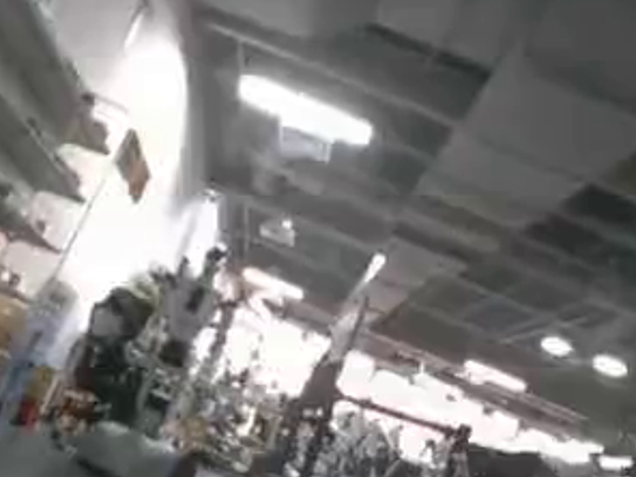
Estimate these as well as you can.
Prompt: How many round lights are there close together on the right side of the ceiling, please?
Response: Two.

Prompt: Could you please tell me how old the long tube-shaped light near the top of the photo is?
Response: Sorry, its age can't be told from the photo.

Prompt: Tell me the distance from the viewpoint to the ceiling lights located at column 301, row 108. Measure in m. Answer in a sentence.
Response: Relative to the camera, the ceiling lights located at column 301, row 108 sit at a depth of 6.39 m.

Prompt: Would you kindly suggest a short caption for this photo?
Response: Blurry, tilted view of a cluttered indoor space

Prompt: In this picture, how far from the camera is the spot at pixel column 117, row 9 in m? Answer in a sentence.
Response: The z-distance from the camera to the spot at pixel column 117, row 9 is 4.35 m.

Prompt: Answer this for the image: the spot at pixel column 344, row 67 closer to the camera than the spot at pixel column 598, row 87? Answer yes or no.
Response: no

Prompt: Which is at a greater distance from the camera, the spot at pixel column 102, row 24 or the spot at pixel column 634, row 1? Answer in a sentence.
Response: Comparing the spot at pixel column 634, row 1 and the spot at pixel column 102, row 24, the more distant object is the spot at pixel column 102, row 24.

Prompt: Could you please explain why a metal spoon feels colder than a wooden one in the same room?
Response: Metal conducts heat away from your hand faster than wood does.

